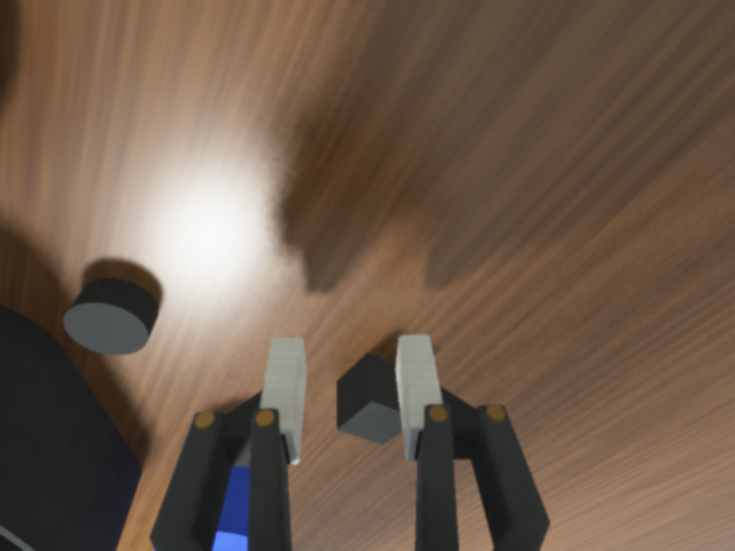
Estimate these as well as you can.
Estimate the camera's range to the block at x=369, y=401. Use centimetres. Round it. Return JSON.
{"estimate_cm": 16}
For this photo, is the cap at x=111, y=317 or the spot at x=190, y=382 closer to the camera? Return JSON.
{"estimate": "cap at x=111, y=317"}
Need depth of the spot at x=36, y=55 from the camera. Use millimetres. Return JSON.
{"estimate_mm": 99}
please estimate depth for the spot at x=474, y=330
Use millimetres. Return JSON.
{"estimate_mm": 170}
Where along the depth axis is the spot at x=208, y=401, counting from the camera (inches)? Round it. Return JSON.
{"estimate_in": 7}
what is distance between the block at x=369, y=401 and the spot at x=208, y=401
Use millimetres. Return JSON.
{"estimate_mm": 78}
